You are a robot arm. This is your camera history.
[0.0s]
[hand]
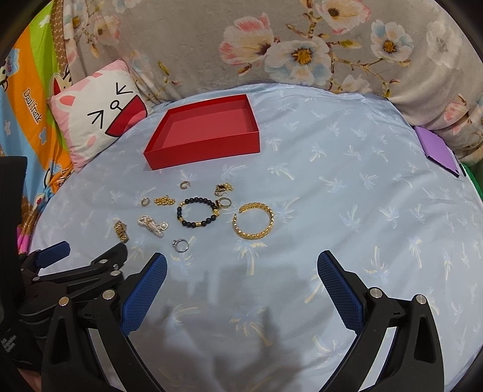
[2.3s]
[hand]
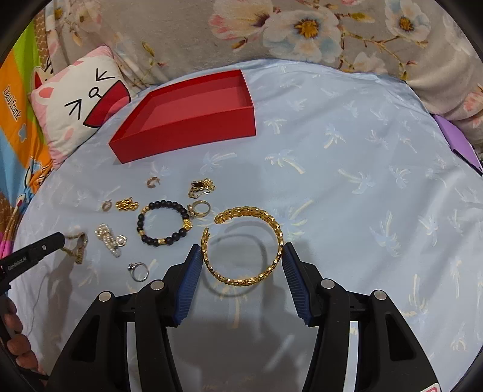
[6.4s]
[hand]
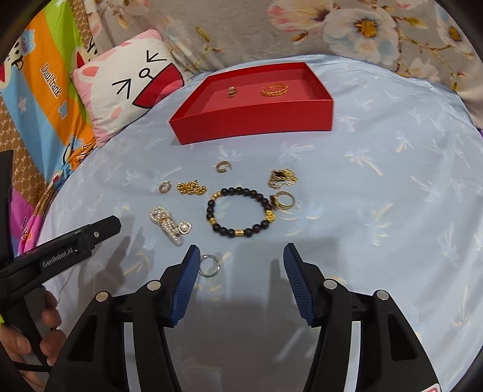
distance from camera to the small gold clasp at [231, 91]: 368 mm
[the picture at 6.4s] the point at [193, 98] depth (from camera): 322 mm
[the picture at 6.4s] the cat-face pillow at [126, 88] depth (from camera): 391 mm
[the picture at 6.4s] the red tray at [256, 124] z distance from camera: 243 mm
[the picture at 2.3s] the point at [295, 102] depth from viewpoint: 315 mm
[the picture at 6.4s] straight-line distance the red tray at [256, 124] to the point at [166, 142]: 171 mm
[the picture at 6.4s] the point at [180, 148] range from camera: 284 mm
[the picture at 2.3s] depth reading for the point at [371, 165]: 205 mm
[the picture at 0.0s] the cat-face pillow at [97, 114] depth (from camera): 426 mm
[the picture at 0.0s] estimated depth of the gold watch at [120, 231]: 265 mm
